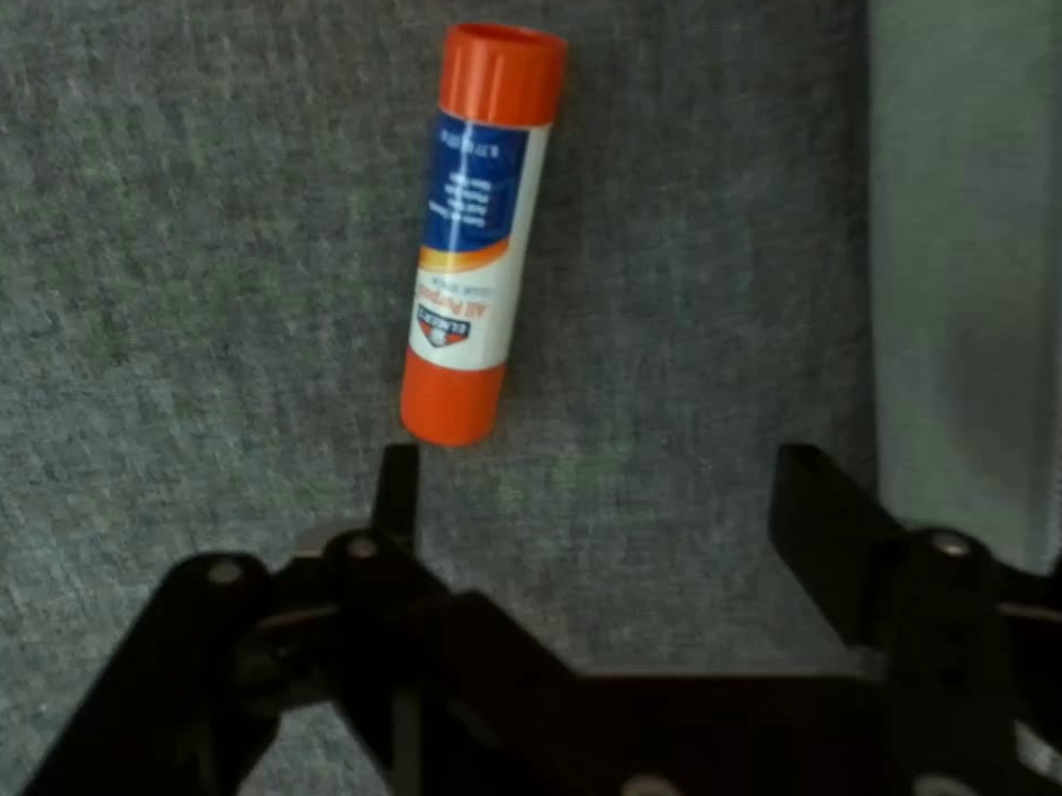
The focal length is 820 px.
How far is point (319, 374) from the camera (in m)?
0.230
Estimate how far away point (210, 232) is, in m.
0.208
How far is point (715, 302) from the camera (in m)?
0.235
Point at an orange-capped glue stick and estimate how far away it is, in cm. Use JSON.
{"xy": [500, 87], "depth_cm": 17.4}
